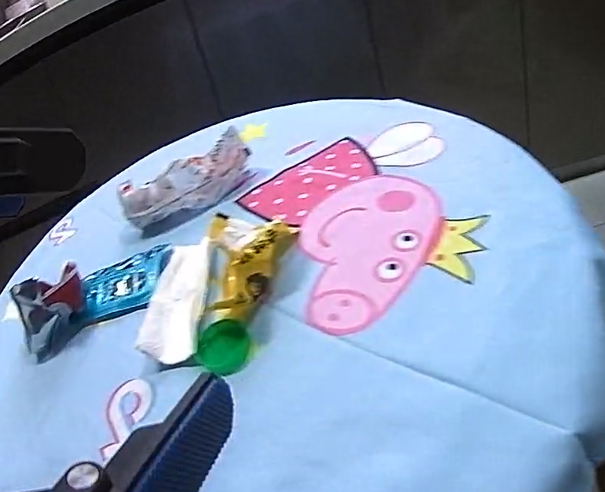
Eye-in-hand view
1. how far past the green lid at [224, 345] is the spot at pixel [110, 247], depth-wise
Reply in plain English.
The gap is 6 inches.
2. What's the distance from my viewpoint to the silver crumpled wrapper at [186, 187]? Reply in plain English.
Around 17 inches.
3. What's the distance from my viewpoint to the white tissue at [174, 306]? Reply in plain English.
Roughly 13 inches from the viewpoint.
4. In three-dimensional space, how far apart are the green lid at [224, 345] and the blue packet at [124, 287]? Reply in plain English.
Approximately 5 inches.
